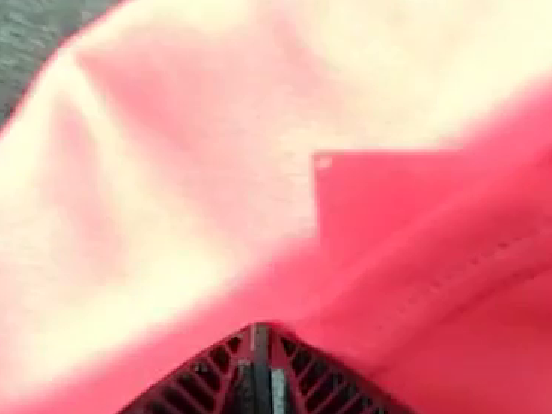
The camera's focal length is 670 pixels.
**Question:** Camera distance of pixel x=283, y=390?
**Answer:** 11.4 cm

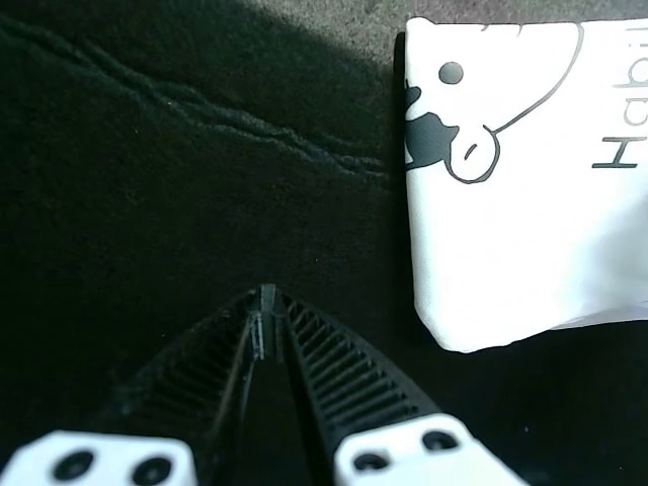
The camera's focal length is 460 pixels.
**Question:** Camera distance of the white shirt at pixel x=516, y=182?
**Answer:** 20.4 cm

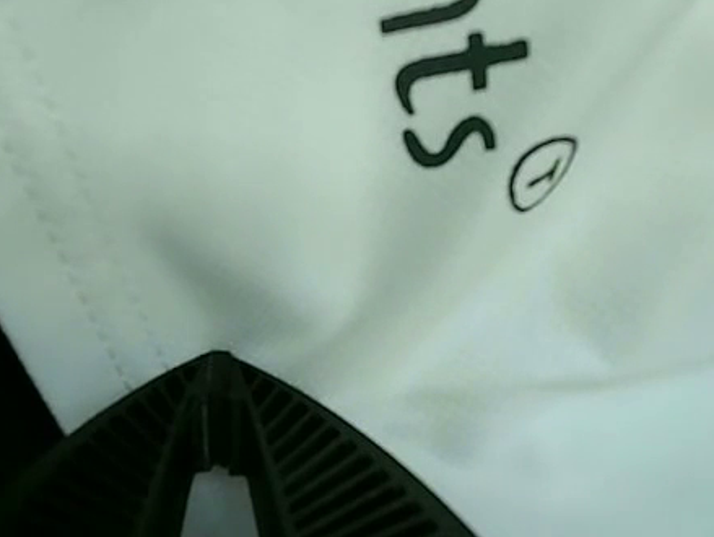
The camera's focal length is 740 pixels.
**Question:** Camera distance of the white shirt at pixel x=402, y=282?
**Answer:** 15.4 cm

